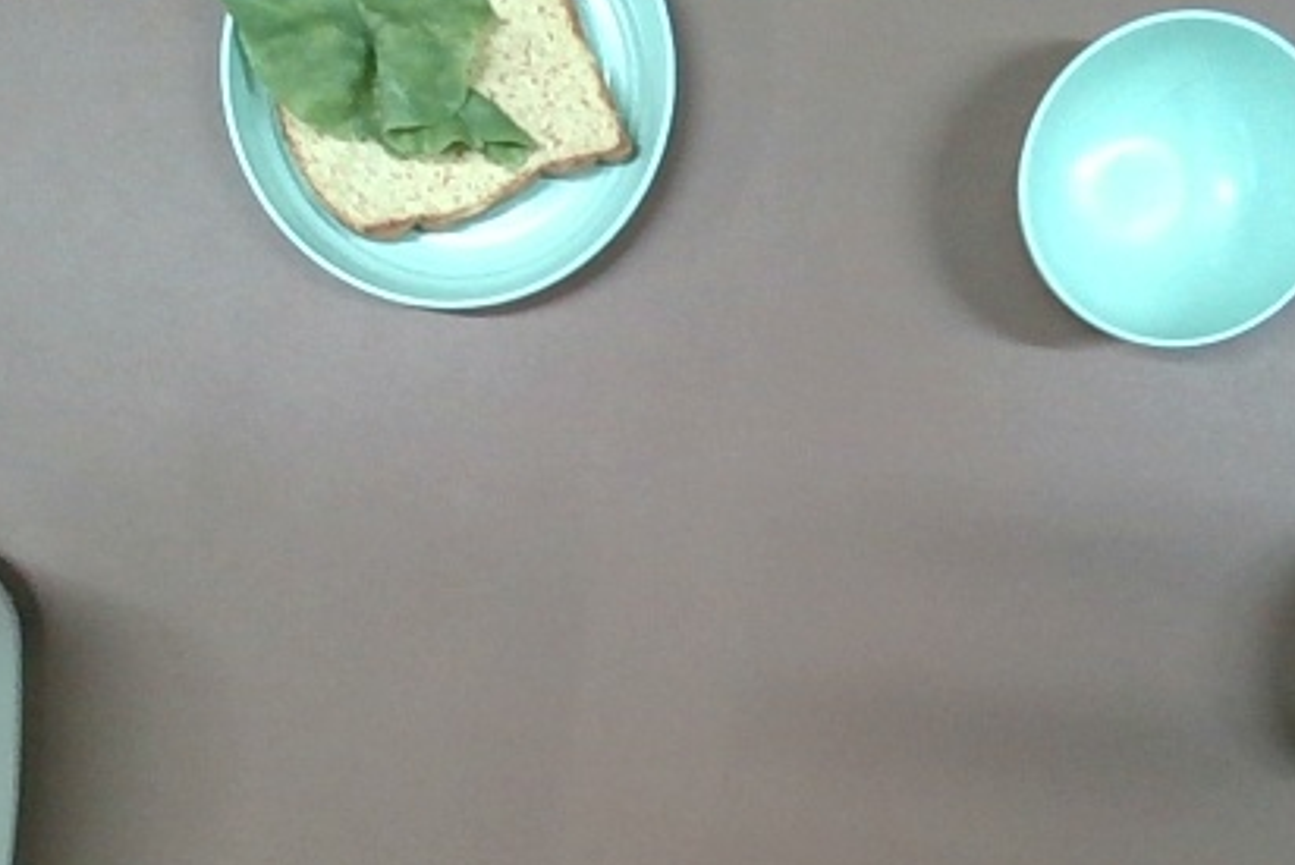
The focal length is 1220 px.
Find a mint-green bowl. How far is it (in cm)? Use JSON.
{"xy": [1186, 161], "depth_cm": 53.9}
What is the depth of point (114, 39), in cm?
54.7
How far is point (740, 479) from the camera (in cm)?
57.3
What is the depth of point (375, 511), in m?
0.579
